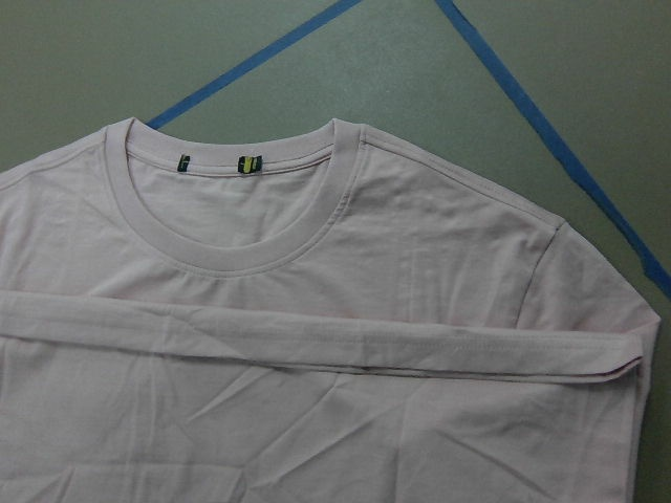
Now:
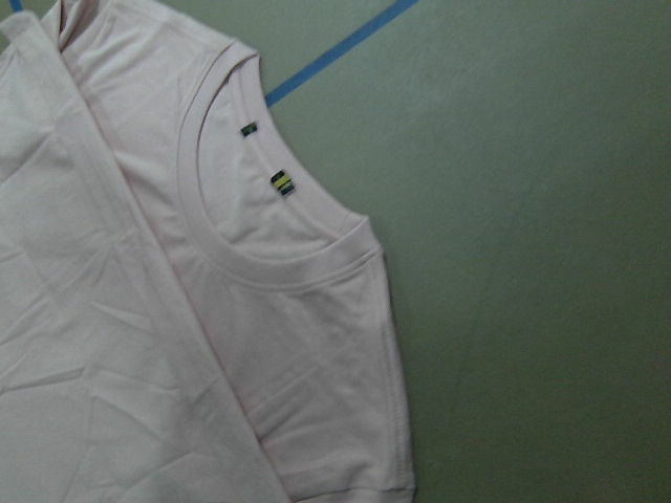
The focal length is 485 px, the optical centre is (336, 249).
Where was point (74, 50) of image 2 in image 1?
out of view
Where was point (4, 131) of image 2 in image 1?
out of view
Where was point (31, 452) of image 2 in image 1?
out of view
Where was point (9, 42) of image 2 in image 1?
out of view
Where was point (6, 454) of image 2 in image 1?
out of view
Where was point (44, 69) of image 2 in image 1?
out of view
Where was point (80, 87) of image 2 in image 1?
out of view
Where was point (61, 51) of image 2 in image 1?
out of view
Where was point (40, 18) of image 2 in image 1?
out of view
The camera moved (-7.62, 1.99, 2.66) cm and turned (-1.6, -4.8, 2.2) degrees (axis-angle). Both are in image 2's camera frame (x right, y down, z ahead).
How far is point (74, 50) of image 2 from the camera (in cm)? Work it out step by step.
Match in image 1: out of view, so can't triangulate
Depth ≈ 40.8 cm
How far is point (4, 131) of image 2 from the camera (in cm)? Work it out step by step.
Match in image 1: out of view, so can't triangulate
Depth ≈ 41.4 cm
